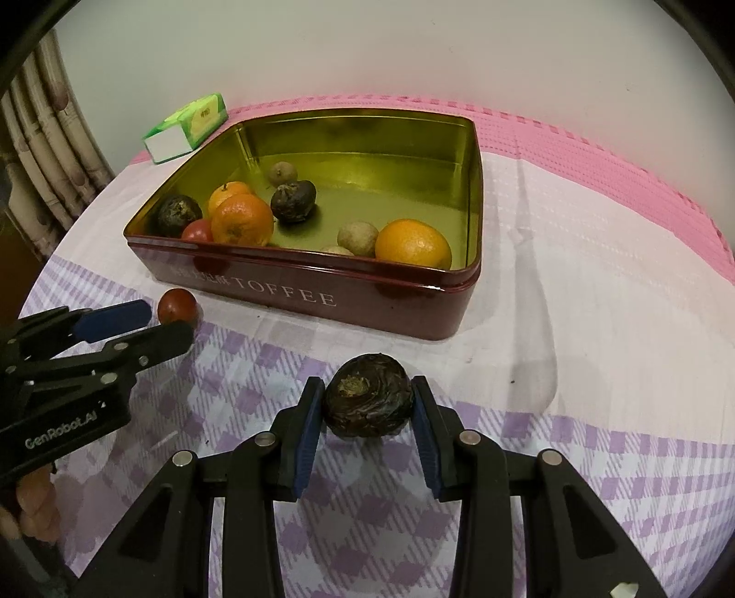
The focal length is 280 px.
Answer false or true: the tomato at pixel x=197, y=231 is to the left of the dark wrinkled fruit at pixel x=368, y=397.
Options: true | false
true
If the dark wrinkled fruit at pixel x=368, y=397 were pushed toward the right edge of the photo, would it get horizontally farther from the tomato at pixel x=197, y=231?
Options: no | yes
yes
